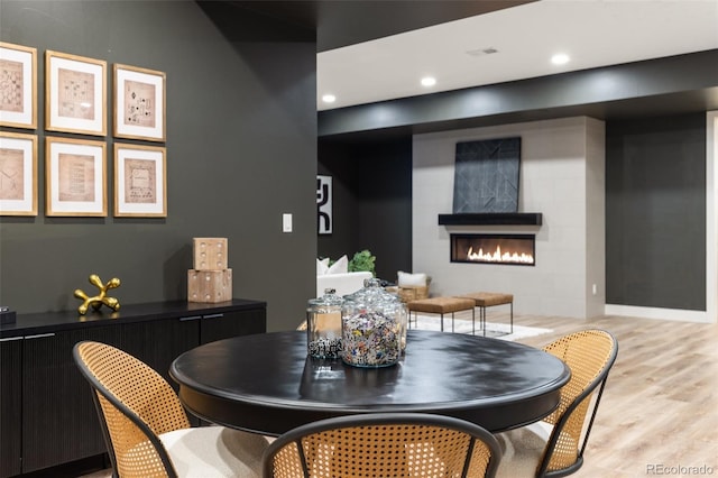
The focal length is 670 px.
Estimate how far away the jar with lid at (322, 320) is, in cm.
198.2
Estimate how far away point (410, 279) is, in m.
9.13
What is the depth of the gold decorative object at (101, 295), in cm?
314.1
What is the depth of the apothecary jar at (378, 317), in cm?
185.7
